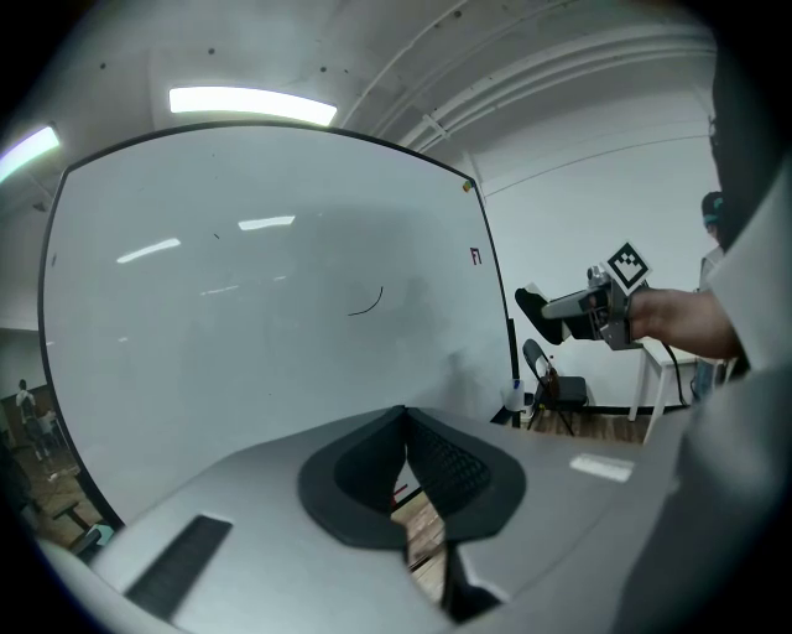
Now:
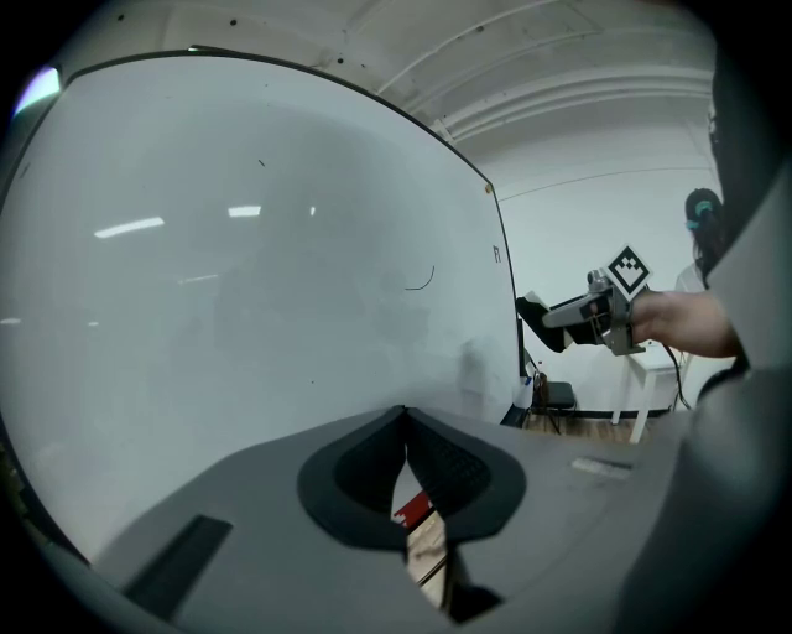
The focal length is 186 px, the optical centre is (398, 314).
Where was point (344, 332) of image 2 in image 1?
[291, 358]
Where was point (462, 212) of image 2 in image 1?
[424, 222]
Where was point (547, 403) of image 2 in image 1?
[557, 399]
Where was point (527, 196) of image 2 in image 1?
[528, 182]
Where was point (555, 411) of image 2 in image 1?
[565, 408]
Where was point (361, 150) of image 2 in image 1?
[301, 194]
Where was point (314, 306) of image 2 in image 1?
[266, 341]
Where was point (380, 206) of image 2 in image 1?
[320, 244]
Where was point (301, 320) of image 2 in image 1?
[257, 352]
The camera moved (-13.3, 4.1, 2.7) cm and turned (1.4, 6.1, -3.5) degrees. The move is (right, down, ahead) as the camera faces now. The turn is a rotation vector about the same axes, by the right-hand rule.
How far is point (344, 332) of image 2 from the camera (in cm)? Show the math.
In image 1: (291, 358)
Lens distortion: too large to triangulate
Estimated depth ≈ 21.5 cm
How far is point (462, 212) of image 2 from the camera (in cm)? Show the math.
In image 1: (424, 222)
Lens distortion: too large to triangulate
Estimated depth ≈ 43.8 cm
